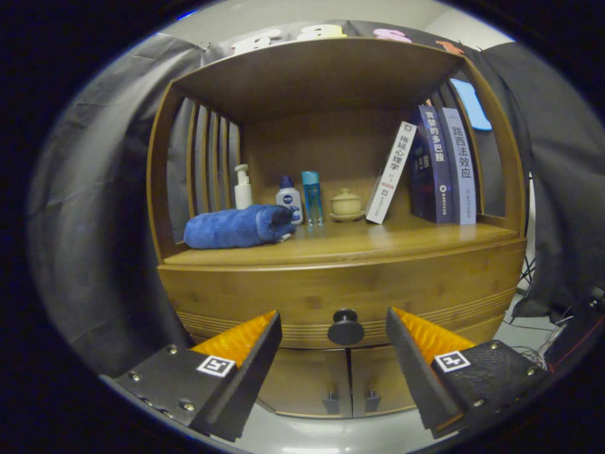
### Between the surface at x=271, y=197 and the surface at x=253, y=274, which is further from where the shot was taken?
The surface at x=271, y=197

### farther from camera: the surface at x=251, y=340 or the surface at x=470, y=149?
The surface at x=470, y=149

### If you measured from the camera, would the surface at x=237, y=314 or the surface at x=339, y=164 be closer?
The surface at x=237, y=314

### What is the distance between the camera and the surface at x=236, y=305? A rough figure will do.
24 cm

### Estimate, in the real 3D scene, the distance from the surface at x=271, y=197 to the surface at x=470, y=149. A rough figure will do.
54 cm

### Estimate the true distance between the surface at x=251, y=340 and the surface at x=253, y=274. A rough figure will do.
13 cm

